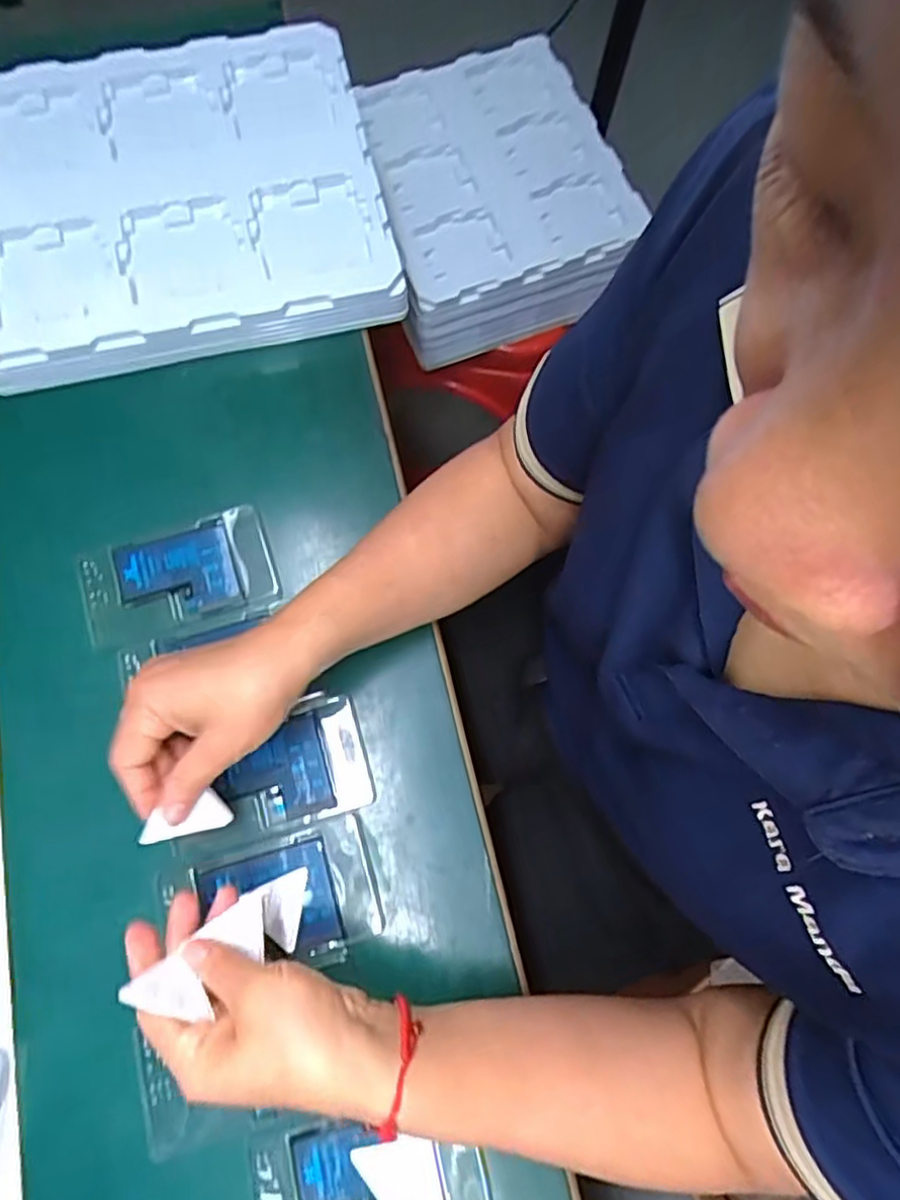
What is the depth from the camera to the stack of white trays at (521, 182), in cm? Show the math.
Edge pixels: (460, 56), (547, 330)
Physical span across the view ≈ 34.6 cm
Span in the image = √((547 - 460)² + (330 - 56)²) = 287 px
Focal length ≈ 670 px
Depth = focal length × physical span / span in the image = 670 × 34.6 / 287 = 80.8 cm
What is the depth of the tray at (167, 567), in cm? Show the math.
Edge pixels: (85, 614), (271, 552)
Physical span across the view ≈ 13.7 cm
Span in the image = √((271 - 85)² + (614 - 552)²) = 196 px
Depth = focal length × physical span / span in the image = 670 × 13.7 / 196 = 46.8 cm
